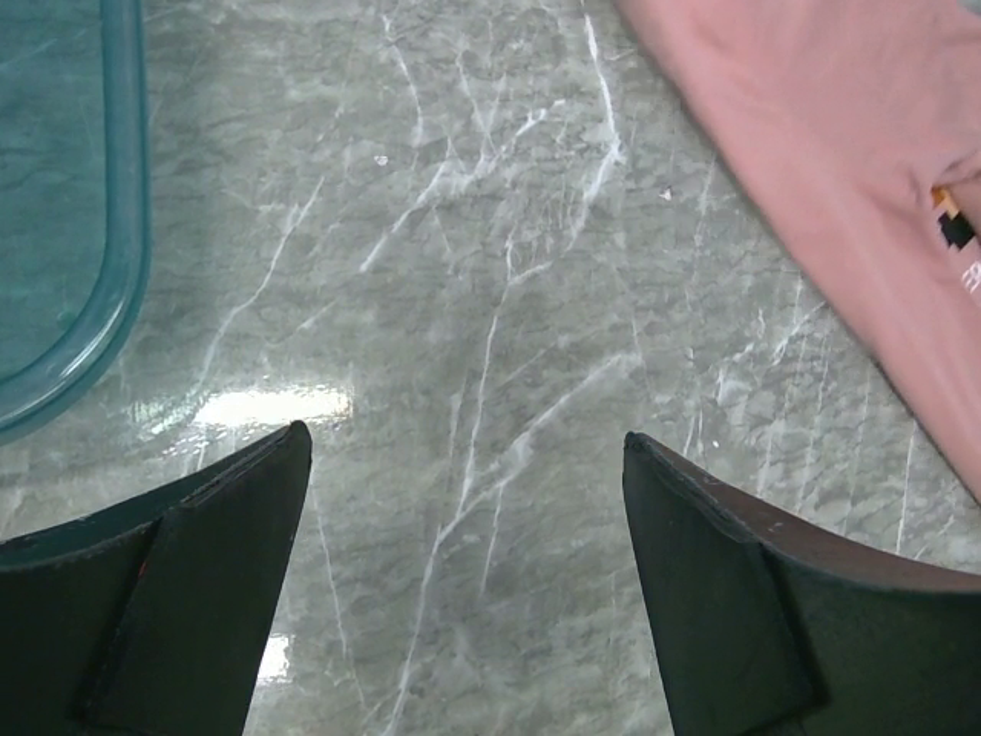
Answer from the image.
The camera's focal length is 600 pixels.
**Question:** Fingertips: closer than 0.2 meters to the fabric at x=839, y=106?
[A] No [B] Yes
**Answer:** A

